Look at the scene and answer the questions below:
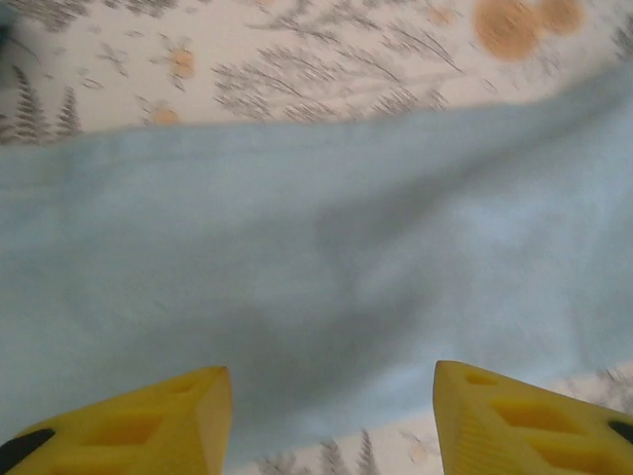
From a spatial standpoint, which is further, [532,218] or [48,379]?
[532,218]

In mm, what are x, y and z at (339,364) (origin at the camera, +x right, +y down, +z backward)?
(12, 65, -203)

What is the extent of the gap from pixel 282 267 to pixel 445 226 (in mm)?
93

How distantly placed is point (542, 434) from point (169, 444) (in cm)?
6.4

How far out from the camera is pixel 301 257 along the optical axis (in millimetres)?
209

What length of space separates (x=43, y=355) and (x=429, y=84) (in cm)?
24.6

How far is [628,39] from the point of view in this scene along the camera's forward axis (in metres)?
0.259

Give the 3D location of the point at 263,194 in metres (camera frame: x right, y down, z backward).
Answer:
(-0.028, -0.022, -0.211)

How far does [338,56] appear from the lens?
22.8 centimetres

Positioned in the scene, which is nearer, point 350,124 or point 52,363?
point 52,363

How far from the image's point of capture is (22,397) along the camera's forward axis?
18.2 centimetres

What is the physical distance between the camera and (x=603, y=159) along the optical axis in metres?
0.243

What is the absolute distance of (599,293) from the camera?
0.229m

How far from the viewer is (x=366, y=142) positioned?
0.223 metres

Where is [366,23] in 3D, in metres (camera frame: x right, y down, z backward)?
(0.029, -0.126, -0.234)

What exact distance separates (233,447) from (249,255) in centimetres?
9.3

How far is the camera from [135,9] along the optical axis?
216mm

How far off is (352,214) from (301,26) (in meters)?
0.113

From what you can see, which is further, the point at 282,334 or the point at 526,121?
the point at 526,121

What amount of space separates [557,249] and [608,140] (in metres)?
0.082

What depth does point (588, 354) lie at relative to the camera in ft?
0.732
